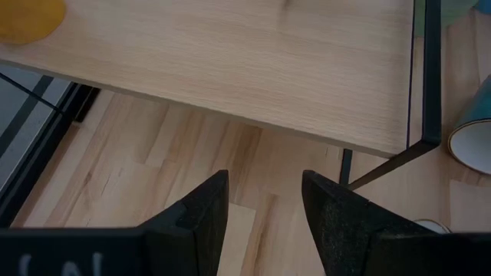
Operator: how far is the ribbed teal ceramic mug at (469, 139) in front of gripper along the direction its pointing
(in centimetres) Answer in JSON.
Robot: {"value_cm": 19.2}
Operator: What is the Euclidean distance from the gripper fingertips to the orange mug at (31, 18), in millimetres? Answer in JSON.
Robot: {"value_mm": 262}
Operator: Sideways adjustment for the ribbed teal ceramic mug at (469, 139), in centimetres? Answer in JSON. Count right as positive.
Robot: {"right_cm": 26.6}
